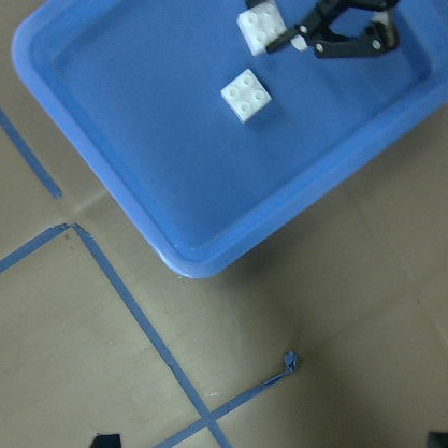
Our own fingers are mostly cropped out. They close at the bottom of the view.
Input: Before grasping the block near (246,96), what lateral and vertical alignment move is needed?
Output: Left by 0.7 cm, up by 17.3 cm.
Input: What distance along the pointing axis separates the jaws from the block near (246,96)?
Output: Roughly 31.7 cm.
